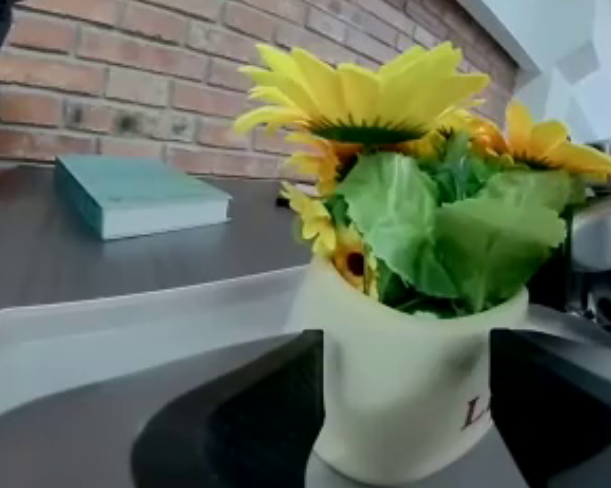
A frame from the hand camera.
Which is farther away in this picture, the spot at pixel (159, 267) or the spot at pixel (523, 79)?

spot at pixel (523, 79)

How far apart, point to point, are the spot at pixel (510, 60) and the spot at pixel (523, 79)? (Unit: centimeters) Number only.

12.3

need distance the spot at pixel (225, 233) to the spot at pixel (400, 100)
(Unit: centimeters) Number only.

35.2

